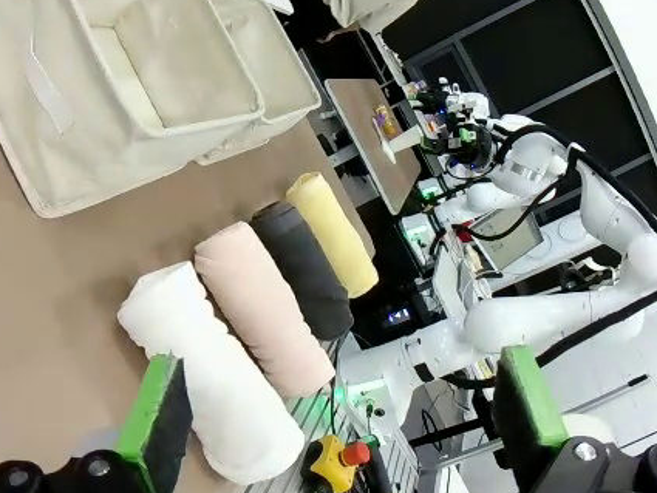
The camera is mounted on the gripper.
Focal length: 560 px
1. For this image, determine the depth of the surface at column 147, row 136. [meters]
Approx. 0.40 m
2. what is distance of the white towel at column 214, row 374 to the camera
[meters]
Approx. 0.47 m
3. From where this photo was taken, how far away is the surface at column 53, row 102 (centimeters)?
Approx. 40 cm
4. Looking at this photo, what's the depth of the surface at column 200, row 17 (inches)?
Approx. 25 in
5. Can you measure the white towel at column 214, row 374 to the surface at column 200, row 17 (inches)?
Approx. 17 in
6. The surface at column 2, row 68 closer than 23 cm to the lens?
No
